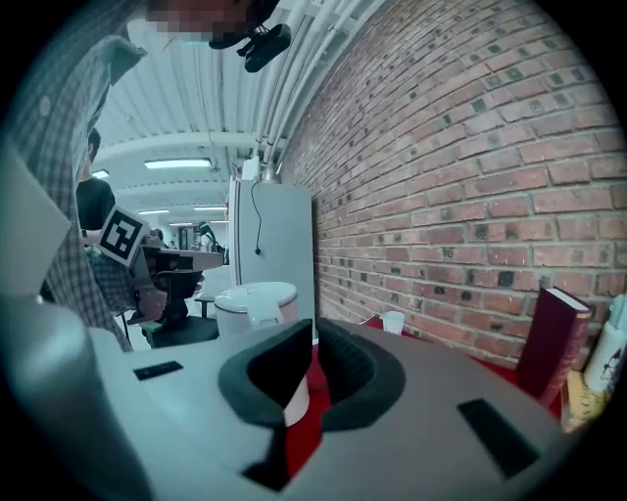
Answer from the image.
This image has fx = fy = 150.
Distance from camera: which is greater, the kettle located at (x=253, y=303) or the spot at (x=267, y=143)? the spot at (x=267, y=143)
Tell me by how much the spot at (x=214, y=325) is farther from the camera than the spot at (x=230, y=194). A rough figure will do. 200 mm
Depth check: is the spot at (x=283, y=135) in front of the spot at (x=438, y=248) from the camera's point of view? no
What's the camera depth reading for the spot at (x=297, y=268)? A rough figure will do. 973 mm
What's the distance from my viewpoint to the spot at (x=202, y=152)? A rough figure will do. 2012 mm
